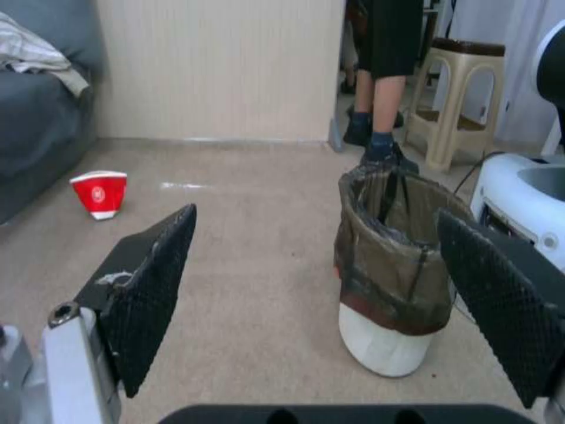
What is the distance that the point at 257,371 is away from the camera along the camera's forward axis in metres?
0.56

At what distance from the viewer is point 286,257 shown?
2.783 feet

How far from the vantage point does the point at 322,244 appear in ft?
2.98

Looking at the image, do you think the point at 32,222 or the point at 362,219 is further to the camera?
the point at 32,222

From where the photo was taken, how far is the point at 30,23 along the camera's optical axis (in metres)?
1.04

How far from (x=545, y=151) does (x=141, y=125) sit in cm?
205.2

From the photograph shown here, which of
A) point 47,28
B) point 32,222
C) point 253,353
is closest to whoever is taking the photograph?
point 253,353

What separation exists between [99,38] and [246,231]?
3.104ft

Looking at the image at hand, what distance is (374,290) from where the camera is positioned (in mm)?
505

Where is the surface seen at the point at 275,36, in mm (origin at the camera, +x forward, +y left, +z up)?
(1366, 28, 638)

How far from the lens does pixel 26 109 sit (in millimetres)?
867

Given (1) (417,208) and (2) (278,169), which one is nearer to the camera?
(1) (417,208)

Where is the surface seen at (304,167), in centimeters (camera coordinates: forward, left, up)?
(133.0, -10.6, 16.4)

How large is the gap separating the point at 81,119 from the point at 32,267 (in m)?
0.60

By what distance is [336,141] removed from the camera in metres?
1.50

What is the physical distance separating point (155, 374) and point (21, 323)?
0.30 m

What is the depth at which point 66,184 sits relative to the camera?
3.413ft

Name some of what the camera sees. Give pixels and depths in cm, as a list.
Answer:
- trash can (392, 271): 47.5 cm
